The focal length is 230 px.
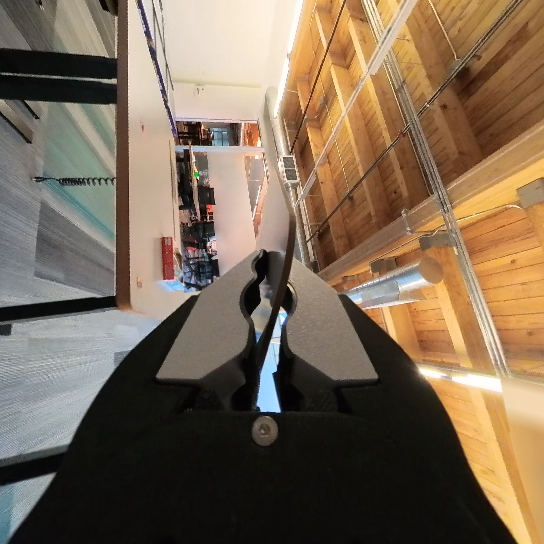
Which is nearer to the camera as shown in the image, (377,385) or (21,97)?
(377,385)

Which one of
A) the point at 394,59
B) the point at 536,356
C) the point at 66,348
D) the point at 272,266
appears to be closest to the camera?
the point at 272,266

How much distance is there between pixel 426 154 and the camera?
205.9 cm

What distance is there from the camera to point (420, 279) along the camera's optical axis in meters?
2.079

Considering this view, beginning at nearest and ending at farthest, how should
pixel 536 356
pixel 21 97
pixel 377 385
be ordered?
pixel 377 385, pixel 21 97, pixel 536 356

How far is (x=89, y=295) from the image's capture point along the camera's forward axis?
1.709 metres

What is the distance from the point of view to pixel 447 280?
2.347 m

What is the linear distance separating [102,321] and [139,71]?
1.758 m

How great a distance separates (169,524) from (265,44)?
21.818ft

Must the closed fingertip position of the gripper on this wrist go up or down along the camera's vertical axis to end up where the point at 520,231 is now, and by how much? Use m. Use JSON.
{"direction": "up", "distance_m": 0.329}

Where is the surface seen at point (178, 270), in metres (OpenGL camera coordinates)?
(-0.408, 0.008, -0.992)

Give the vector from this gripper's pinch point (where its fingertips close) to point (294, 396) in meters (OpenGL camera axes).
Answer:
(0.019, -0.116, -0.033)

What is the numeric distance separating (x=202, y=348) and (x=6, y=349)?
5.055 feet

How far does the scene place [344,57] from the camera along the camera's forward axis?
4019 millimetres

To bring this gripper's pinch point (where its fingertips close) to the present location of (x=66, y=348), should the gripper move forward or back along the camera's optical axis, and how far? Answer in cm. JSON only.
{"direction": "forward", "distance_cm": 125.2}

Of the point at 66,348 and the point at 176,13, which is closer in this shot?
the point at 66,348

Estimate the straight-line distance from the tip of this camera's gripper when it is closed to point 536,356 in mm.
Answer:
2941

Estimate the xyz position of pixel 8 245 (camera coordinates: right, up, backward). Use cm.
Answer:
(-125.7, 12.6, -108.8)

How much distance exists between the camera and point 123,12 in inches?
30.73

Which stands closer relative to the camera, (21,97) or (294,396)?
(294,396)

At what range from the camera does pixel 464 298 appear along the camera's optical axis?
232.1 centimetres

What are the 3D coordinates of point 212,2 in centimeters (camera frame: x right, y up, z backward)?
(-103.4, 471.7, -399.3)

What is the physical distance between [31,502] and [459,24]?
4.721 metres

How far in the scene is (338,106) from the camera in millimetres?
4345

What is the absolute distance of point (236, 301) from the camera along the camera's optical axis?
92mm

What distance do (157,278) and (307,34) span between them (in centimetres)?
627.4

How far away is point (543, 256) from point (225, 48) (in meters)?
6.137
